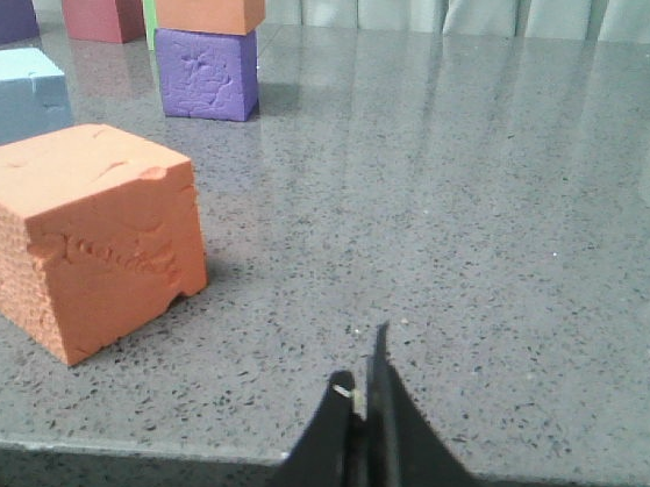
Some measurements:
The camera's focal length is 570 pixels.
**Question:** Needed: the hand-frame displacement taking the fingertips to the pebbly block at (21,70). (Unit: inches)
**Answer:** left: 6.9 inches, up: 2.2 inches, forward: 8.4 inches

